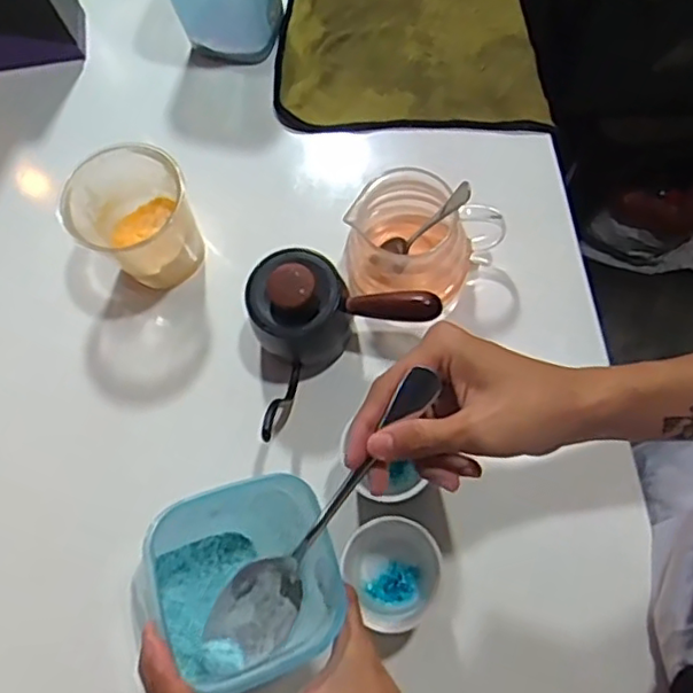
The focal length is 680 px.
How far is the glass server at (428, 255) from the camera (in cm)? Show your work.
Endpoints: (361, 191), (489, 264)
True size ≈ 11.9 cm
Size in pixels = √((489 − 361)² + (264 − 191)²) = 147 px
Distance = focal length × true size ÷ size in pixels = 680 × 11.9 ÷ 147 = 55.0 cm
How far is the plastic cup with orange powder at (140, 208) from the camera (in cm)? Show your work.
Endpoints: (146, 144), (146, 287)
True size ≈ 11.5 cm
Size in pixels = 287 − 144 = 143 px
Distance = focal length × true size ÷ size in pixels = 680 × 11.5 ÷ 143 = 54.7 cm
